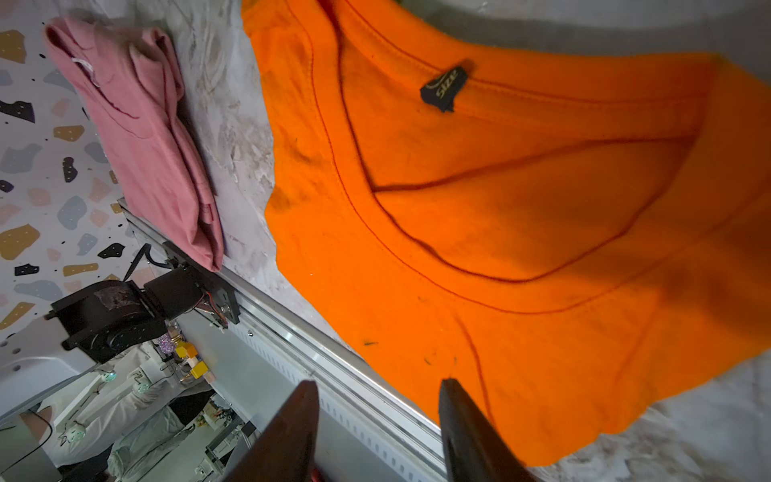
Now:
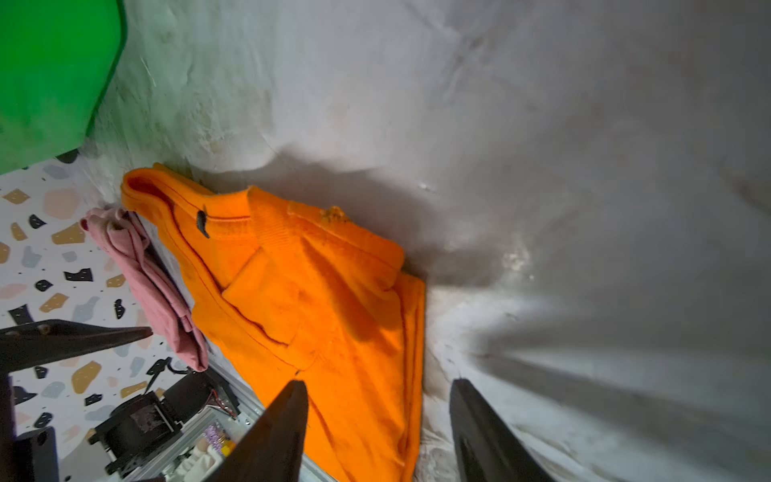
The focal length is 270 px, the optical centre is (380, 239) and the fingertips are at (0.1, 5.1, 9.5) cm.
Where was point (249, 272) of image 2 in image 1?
[496, 178]
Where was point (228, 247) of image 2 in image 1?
[486, 134]
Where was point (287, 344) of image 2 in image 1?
[504, 280]
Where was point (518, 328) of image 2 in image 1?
out of view
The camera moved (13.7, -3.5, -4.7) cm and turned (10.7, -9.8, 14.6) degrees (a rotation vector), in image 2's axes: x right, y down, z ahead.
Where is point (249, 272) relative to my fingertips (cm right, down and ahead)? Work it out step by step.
In image 1: (496, 178)
Lens distortion: small
Corrected for the turn = (496, 178) rotated by (-10.7, 9.8, -14.6) degrees = (535, 192)
Shift in x = 535 - 249 = 286 px
Pixels from centre = 535 - 380 = 155 px
Depth = (focal length * move right - pixels from centre * move ahead) / shift = (270 * 13.7 - 155 * (-4.7)) / 286 = (3699 - (-728.5)) / 286 = 4427.5 / 286 = 15.5 cm
Right of the camera = (x - centre x) * depth / focal length = (249 - 380) * 15.5 / 270 = -7.5 cm
Down from the camera = (y - centre y) * depth / focal length = (272 - 239) * 15.5 / 270 = 1.9 cm
Offset = (right, down, depth) - fingertips = (-7.5, 1.9, 15.5) - (0.1, 5.1, 9.5) = (-7.6, -3.2, 6.0) cm
Between the fingers? no
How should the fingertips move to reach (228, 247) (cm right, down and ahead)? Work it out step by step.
In image 1: (486, 134)
Lens distortion: small
Corrected for the turn = (486, 134) rotated by (-10.7, 9.8, -14.6) degrees = (509, 154)
Shift in x = 509 - 228 = 281 px
Pixels from centre = 509 - 380 = 129 px
Depth = (focal length * move right - pixels from centre * move ahead) / shift = (270 * 13.7 - 129 * (-4.7)) / 281 = (3699 - (-606.3)) / 281 = 4305.3 / 281 = 15.3 cm
Right of the camera = (x - centre x) * depth / focal length = (228 - 380) * 15.3 / 270 = -8.6 cm
Down from the camera = (y - centre y) * depth / focal length = (247 - 239) * 15.3 / 270 = 0.5 cm
Offset = (right, down, depth) - fingertips = (-8.6, 0.5, 15.3) - (0.1, 5.1, 9.5) = (-8.7, -4.6, 5.8) cm
Between the fingers? no
